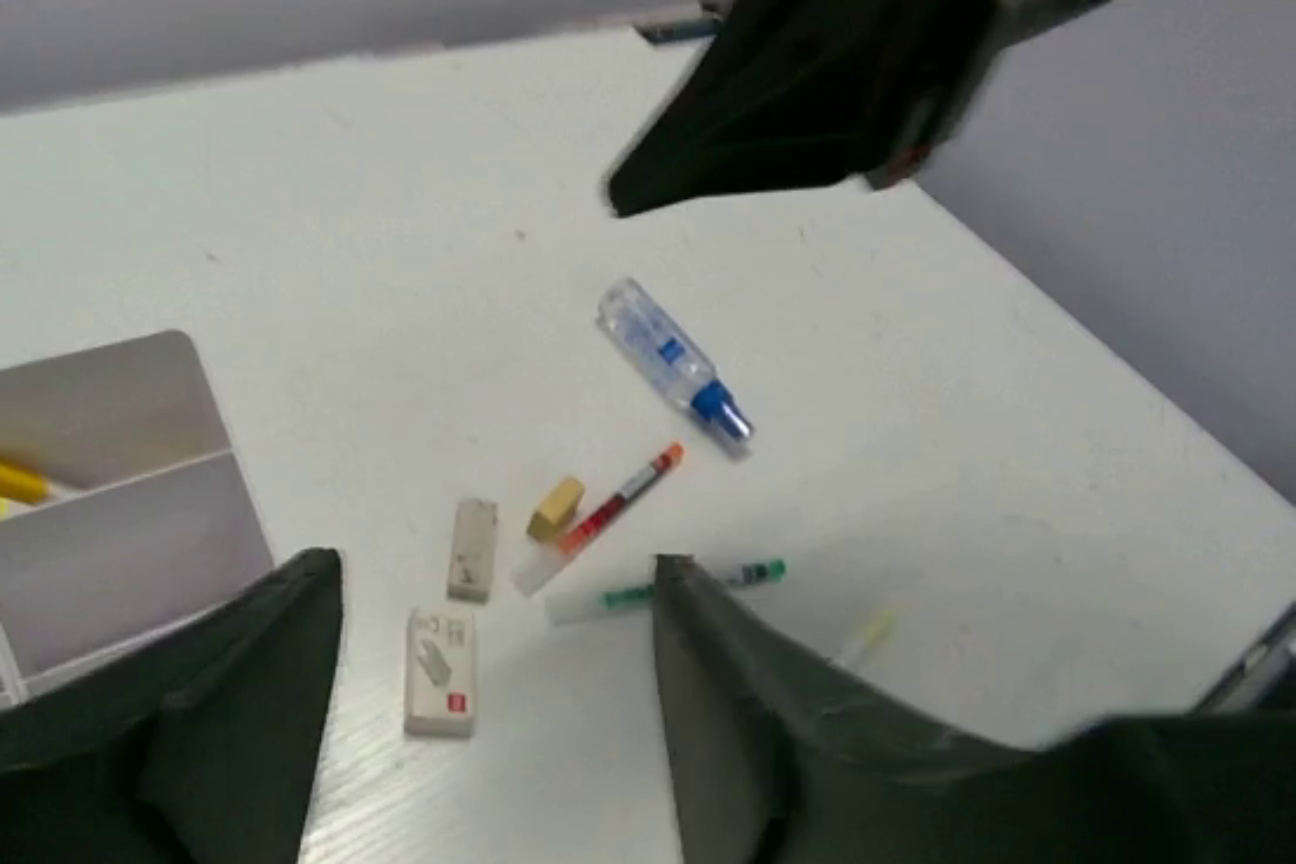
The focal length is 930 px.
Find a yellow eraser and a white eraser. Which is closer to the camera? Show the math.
Yellow eraser: pixel (552, 513), depth ≈ 48.1 cm
White eraser: pixel (442, 637), depth ≈ 43.1 cm
Depths: 43.1 < 48.1
Answer: white eraser
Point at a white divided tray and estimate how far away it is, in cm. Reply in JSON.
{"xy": [104, 567], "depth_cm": 36.2}
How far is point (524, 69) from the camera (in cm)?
76.9
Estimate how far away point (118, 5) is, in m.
0.62
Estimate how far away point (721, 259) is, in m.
0.68
